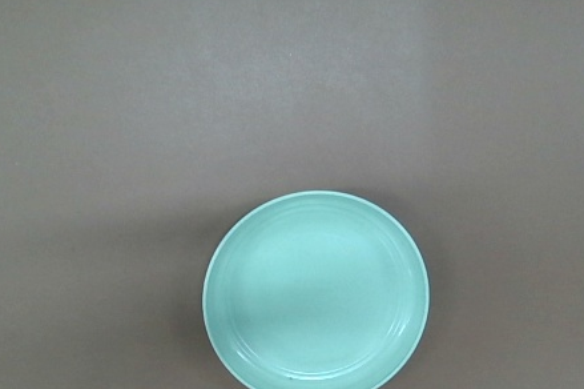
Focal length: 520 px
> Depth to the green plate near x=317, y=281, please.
46.7 cm
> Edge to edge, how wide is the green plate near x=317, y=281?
19.6 cm
